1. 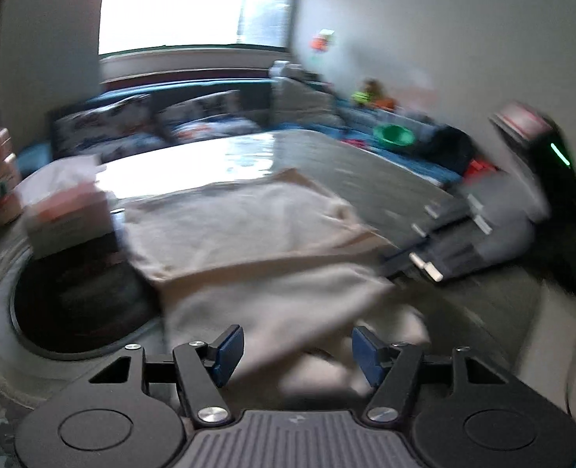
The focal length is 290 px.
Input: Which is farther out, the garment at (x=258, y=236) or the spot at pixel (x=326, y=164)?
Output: the spot at pixel (x=326, y=164)
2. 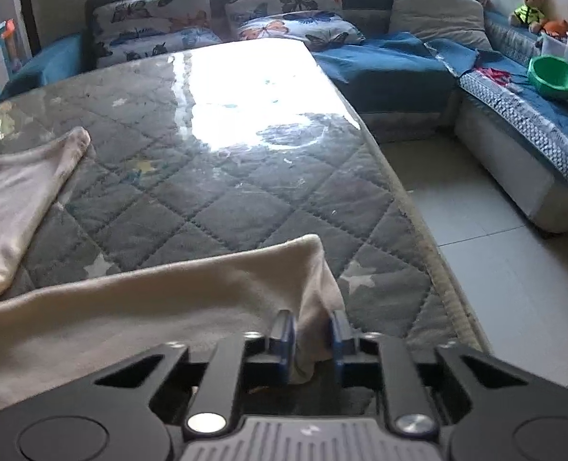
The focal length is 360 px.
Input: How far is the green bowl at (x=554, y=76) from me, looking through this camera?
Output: 1.126 m
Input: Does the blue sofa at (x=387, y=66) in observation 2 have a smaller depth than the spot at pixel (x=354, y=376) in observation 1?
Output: no
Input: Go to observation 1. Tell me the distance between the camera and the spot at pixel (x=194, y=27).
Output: 2.181 m
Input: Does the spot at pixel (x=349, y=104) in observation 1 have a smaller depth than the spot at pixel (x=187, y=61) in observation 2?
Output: no
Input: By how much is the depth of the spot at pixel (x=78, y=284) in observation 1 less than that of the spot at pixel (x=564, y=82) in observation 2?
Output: 0.852 m
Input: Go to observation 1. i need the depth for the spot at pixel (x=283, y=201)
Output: 0.392 m
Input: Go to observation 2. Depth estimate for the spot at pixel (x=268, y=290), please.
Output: 0.161 m
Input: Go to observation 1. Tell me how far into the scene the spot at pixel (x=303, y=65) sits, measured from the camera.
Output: 2.805 m
